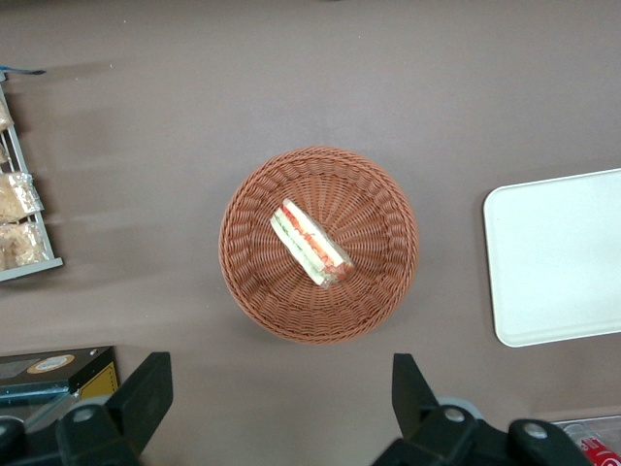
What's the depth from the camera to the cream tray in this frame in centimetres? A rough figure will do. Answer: approximately 61 cm
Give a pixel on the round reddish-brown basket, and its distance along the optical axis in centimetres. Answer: (252, 282), 60 cm
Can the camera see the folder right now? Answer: no
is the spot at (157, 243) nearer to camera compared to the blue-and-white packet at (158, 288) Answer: blue-and-white packet not found
